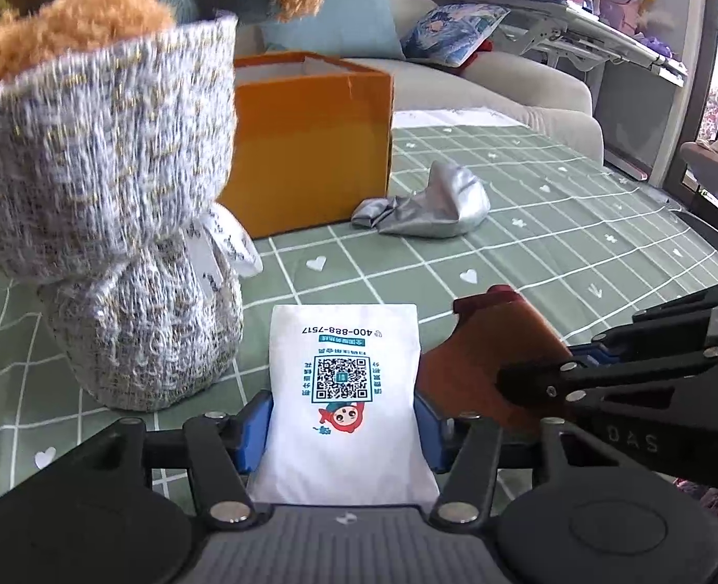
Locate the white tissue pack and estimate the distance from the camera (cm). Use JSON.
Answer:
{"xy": [341, 396], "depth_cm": 13.6}

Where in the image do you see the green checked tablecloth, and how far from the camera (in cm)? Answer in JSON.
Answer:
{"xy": [552, 230], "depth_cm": 32.2}

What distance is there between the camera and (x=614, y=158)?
1.722 metres

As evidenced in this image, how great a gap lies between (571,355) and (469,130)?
47.3 cm

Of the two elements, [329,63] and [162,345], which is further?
[329,63]

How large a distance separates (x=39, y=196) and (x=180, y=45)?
2.26 inches

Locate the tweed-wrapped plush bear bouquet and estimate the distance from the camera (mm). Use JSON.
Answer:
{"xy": [99, 177], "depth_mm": 86}

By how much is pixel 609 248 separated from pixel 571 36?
4.024 ft

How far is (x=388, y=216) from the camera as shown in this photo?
0.980 feet

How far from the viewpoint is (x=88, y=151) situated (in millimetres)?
79

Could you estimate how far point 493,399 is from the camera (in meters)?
0.159

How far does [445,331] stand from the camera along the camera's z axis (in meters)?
0.222

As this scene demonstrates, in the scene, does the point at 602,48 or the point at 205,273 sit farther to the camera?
the point at 602,48

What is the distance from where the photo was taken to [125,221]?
4.01 inches

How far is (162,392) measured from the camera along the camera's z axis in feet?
0.532

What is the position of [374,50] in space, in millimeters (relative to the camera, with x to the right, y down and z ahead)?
(51, -728, 1009)

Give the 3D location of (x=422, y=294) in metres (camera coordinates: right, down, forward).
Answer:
(0.040, 0.001, 0.244)

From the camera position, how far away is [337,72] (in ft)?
1.055

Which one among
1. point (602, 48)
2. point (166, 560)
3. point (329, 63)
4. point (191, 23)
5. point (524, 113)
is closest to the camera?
point (166, 560)

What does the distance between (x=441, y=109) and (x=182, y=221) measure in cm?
66.5
